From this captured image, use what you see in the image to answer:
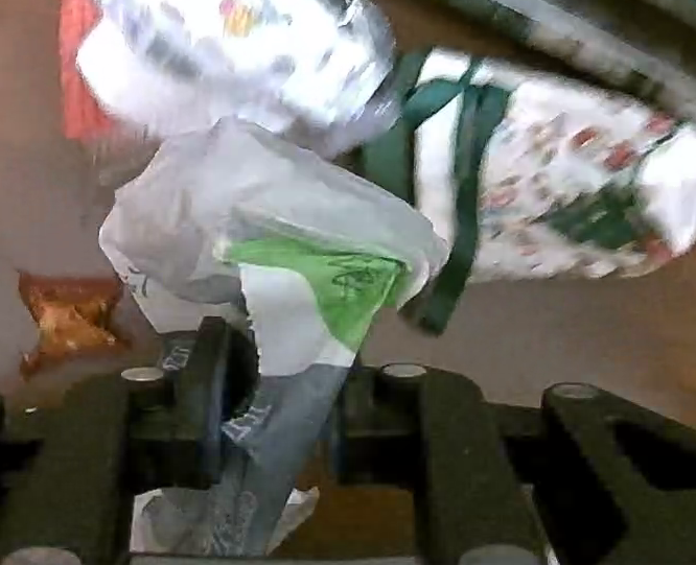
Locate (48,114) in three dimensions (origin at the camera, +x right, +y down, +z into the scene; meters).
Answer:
(-0.168, -0.092, 0.411)

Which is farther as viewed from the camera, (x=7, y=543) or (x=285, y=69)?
(x=285, y=69)

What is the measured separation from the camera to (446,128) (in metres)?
0.42

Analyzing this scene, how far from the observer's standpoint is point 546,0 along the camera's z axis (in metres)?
0.35

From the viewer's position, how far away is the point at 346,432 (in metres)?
0.10

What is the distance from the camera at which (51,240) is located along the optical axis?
0.41 meters

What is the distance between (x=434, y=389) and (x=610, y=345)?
1.346 feet

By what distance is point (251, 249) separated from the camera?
129 mm

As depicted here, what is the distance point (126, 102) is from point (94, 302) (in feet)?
0.36

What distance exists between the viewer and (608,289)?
481 mm

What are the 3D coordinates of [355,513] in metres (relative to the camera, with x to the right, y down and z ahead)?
(0.006, 0.138, 0.452)

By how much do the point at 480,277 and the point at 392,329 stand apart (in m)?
0.06

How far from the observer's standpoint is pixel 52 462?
79 millimetres

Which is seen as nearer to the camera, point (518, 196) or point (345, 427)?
point (345, 427)

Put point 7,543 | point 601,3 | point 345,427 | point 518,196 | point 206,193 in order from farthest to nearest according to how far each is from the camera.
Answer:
point 518,196
point 601,3
point 206,193
point 345,427
point 7,543

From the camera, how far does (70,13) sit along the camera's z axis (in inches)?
15.70

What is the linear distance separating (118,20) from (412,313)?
0.23m

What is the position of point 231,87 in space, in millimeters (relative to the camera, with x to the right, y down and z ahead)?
(-60, -101, 395)

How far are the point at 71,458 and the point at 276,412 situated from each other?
0.05m

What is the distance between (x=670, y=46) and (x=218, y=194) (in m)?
0.31

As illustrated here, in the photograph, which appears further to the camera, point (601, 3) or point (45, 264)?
point (45, 264)

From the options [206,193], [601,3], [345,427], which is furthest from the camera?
[601,3]

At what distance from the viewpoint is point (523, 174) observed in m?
0.45
